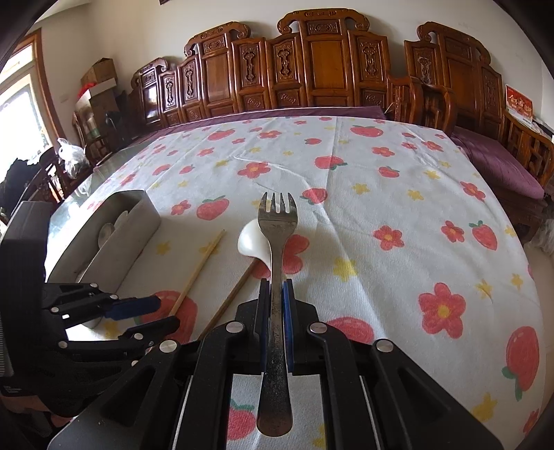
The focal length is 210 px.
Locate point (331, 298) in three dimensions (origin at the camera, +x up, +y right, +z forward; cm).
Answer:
(-5.6, 4.8, 17.4)

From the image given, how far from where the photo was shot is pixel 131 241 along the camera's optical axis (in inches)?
9.26

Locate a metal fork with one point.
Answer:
(277,222)

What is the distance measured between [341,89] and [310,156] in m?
0.916

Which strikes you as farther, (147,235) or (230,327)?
(147,235)

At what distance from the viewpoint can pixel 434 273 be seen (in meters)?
0.165

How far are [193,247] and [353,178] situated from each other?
0.782 ft

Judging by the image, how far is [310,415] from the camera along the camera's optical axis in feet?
0.356

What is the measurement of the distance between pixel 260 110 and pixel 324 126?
2.847ft

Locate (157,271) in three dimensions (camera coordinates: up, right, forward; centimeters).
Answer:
(-4.5, -14.1, 22.5)

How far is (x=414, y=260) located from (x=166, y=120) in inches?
71.92

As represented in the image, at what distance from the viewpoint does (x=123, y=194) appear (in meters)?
0.287

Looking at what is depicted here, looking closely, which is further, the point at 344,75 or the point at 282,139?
the point at 344,75

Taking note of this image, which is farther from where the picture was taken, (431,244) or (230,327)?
(431,244)

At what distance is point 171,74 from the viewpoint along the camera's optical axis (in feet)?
3.745

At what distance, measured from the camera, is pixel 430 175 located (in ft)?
0.905

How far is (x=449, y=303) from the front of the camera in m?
0.140

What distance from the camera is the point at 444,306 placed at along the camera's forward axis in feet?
0.461

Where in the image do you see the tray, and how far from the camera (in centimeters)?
(114, 242), 20.8 centimeters
